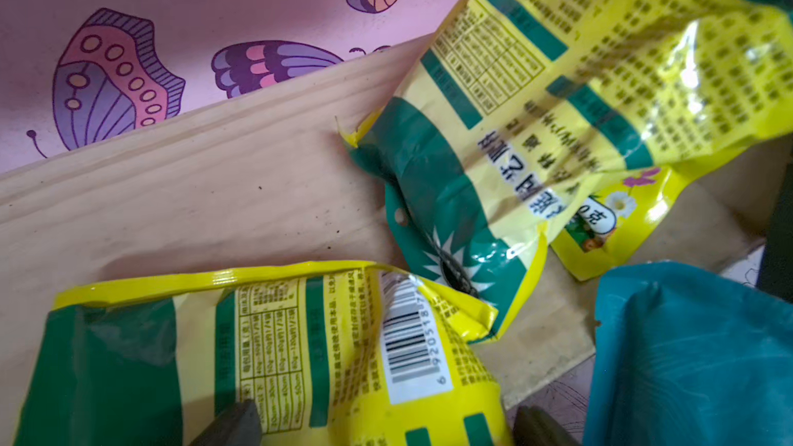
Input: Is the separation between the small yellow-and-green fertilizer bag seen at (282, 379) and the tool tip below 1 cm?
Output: no
